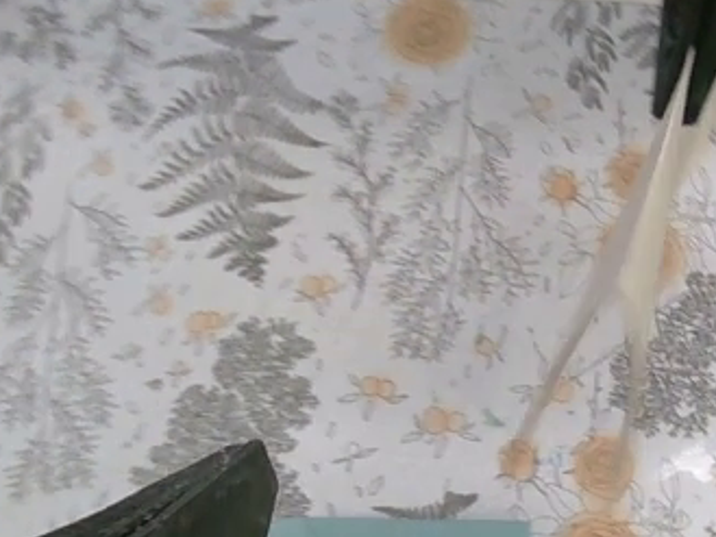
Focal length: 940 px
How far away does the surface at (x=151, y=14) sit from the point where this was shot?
Around 56.8 centimeters.
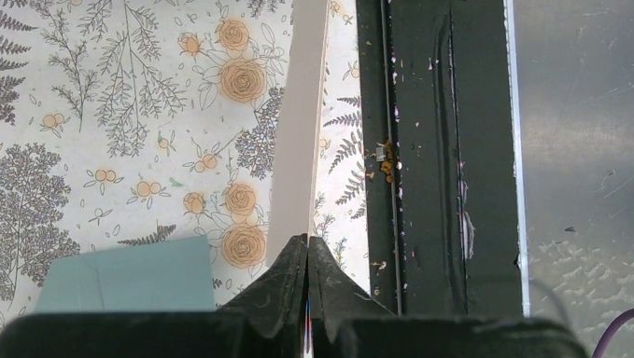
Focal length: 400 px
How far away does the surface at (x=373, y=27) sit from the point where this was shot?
Around 38.9 centimeters.
